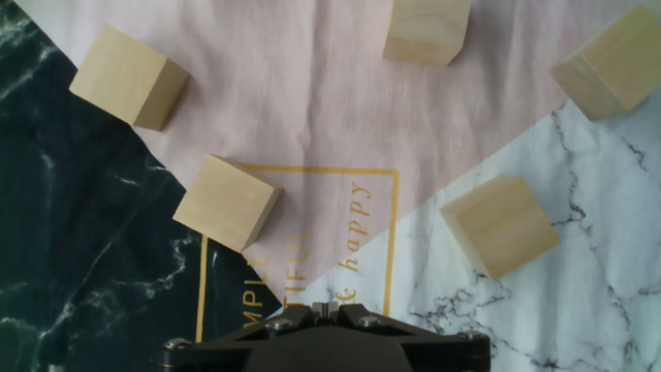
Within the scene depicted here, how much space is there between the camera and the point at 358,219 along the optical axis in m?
0.42

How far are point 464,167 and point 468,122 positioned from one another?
4.1 cm

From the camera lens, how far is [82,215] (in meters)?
0.42

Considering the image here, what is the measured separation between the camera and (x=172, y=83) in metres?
0.40

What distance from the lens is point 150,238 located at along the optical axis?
1.391ft

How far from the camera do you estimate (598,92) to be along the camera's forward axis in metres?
0.38

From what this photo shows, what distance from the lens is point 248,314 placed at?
421 mm

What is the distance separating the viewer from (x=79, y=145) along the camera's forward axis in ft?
1.40

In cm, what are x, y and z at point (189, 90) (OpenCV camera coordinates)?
(-13.0, -8.3, 42.3)

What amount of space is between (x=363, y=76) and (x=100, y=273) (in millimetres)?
297

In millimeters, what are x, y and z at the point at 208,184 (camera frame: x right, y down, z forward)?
(-98, 2, 365)

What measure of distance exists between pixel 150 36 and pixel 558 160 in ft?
1.26

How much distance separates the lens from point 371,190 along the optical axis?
0.42 metres

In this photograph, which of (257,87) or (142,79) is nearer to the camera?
(142,79)

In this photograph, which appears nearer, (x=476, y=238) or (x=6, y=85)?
(x=476, y=238)

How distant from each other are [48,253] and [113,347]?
0.340ft

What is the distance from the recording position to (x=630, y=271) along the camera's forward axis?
417mm

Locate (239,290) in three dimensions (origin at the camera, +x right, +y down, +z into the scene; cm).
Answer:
(-8.5, 9.8, 42.2)

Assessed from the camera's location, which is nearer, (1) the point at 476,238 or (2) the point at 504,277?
(1) the point at 476,238

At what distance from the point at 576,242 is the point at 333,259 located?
0.715ft

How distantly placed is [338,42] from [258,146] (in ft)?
0.39
